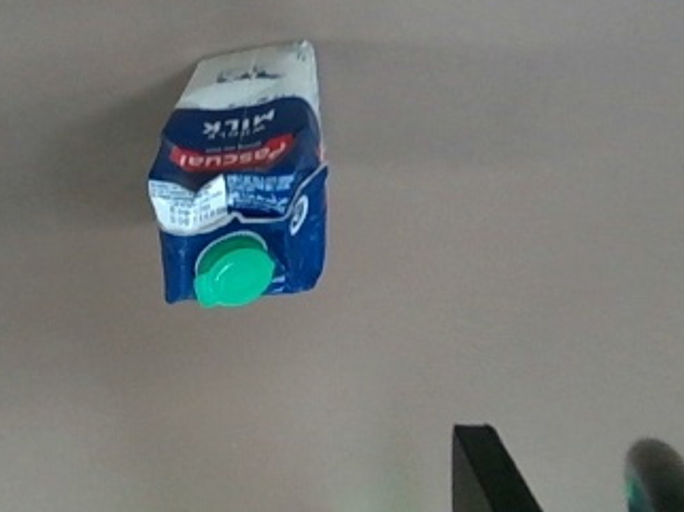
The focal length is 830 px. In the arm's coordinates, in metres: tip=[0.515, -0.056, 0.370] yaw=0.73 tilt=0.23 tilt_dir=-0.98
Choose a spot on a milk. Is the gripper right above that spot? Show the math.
Milk: pixel (241, 183)
Spot straight below the gripper: (256, 51)
Error right in the picture: about -0.002 m
Error up in the picture: about -0.019 m
Picture right, in the arm's axes = (cos(yaw), sin(yaw)) = (cos(0.73), sin(0.73)) = (0.745, 0.667)
Picture up, in the arm's axes = (-sin(yaw), cos(yaw)) = (-0.667, 0.745)
Move = error right * picture right + error up * picture up = -0.002 * (0.745, 0.667) + (-0.019) * (-0.667, 0.745) = (0.011, -0.015) m
Goal = tip + move = (0.515, -0.056) + (0.011, -0.015) = (0.526, -0.071) m
Distance to move = sqrt(0.011^2 + (-0.015)^2) = 0.019 m
Lined up (within 0.02 m)? 0.019 < 0.02, so yes
